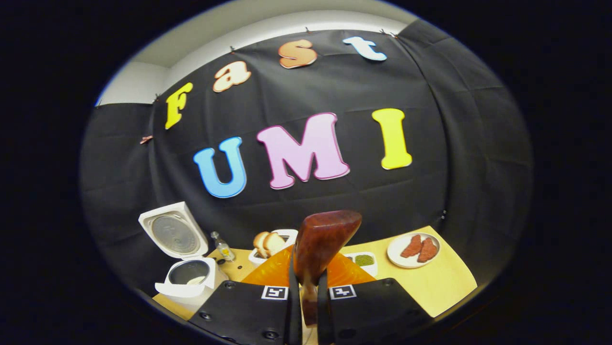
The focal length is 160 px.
What's the distance from my viewpoint to pixel (284, 185)?
Options: 37 centimetres | 66 centimetres
66 centimetres
I wonder if the wooden spoon located at (321, 244) is further away from the camera than pixel (380, 144).
Options: No | Yes
No
Next, the distance between pixel (276, 70) and the wooden spoon located at (321, 244).
Options: 170 centimetres | 82 centimetres
82 centimetres
If I'm looking through this camera, how far away is pixel (342, 202)?
Options: 41 centimetres | 64 centimetres | 26 centimetres | 16 centimetres
64 centimetres
